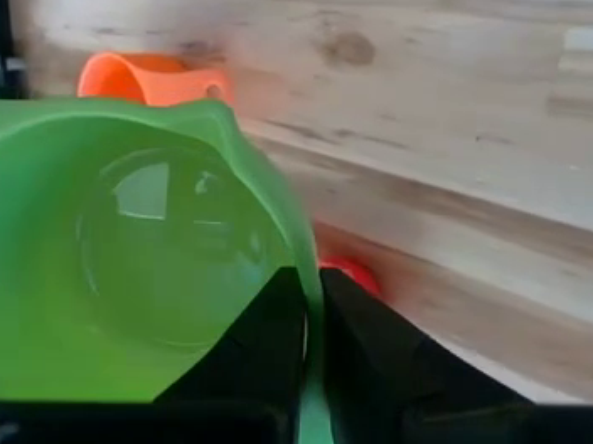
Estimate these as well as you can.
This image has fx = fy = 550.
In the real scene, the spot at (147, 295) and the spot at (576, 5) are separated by 218 millimetres, point to point.
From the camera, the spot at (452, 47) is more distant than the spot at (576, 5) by 37 millimetres.
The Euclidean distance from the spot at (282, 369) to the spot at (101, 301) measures 88 millimetres.
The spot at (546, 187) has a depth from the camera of 267 millimetres.
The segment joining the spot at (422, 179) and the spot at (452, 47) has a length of 71 millimetres.
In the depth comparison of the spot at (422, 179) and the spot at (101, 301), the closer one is the spot at (101, 301).
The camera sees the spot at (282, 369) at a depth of 67 millimetres.
